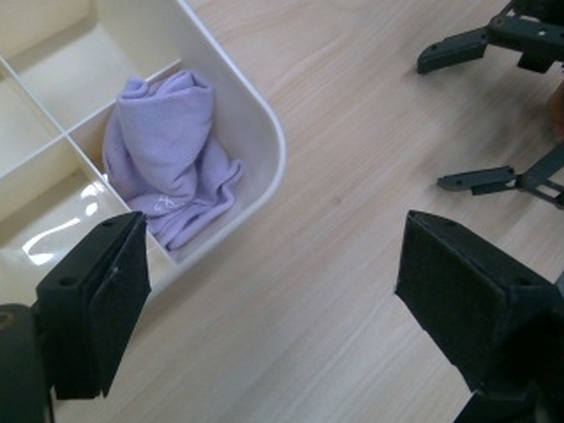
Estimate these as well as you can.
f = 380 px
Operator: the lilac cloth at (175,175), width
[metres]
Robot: 0.050m or so.
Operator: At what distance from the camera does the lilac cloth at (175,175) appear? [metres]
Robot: That's 0.155m.
